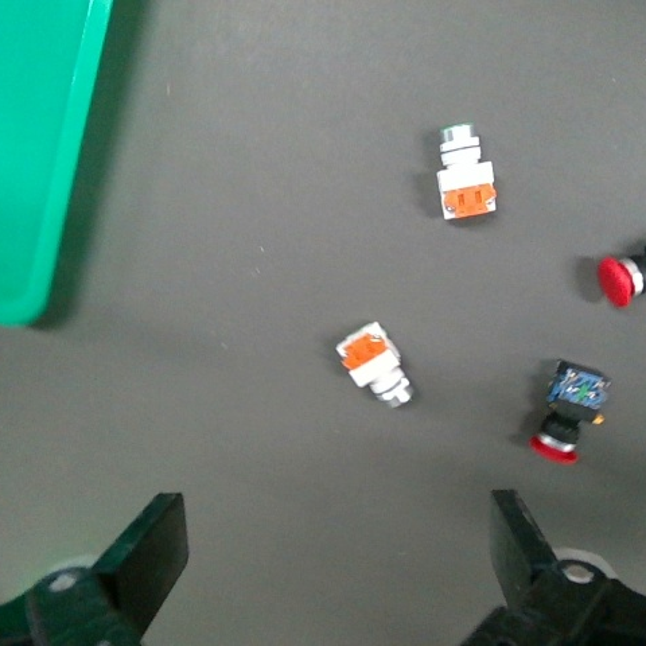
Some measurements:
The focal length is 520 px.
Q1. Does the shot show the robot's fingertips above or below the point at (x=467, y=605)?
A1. above

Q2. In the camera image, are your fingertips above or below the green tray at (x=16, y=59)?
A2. below

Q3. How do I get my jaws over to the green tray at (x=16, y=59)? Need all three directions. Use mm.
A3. 249 to the left, 238 up, 233 forward

